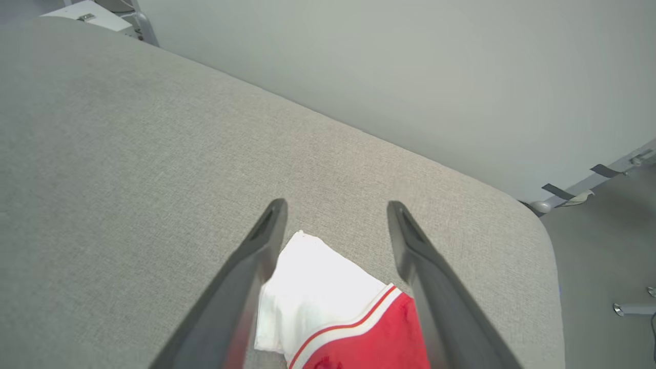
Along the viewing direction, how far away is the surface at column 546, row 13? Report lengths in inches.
The depth is 12.6 inches.
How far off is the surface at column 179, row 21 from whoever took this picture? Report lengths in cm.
Somewhere near 64.7 centimetres.
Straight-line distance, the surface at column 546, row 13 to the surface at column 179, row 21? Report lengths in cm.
Around 78.5 centimetres.
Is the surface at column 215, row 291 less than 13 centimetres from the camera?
Yes
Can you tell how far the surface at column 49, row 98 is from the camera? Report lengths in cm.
I'd say 34.0 centimetres.
